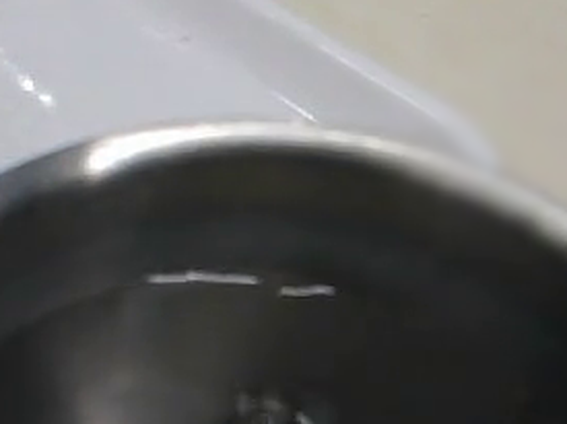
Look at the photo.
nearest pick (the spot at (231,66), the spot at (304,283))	the spot at (304,283)
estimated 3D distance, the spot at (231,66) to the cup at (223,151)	161 mm
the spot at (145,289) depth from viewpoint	103 mm
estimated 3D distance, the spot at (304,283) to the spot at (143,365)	20 mm
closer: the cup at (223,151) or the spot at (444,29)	the cup at (223,151)
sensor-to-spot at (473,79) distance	263 mm
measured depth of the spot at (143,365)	109 mm
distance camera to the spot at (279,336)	108 mm
